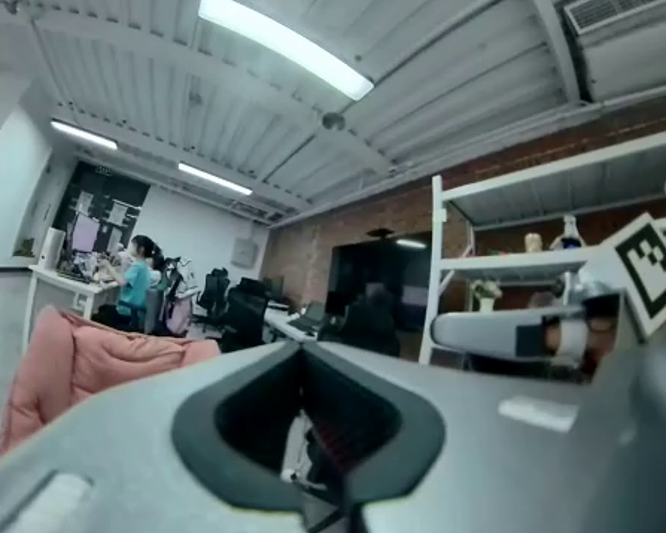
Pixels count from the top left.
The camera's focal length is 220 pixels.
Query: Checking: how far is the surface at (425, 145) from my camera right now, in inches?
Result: Around 87.9 in.
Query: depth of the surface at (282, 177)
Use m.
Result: Somewhere near 3.472 m.
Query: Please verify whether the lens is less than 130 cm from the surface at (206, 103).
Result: No.
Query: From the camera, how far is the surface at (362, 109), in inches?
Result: Its depth is about 73.4 in.
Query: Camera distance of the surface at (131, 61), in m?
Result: About 1.136 m from the camera.
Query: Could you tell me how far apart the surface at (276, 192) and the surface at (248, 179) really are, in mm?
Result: Around 585 mm, point to point.
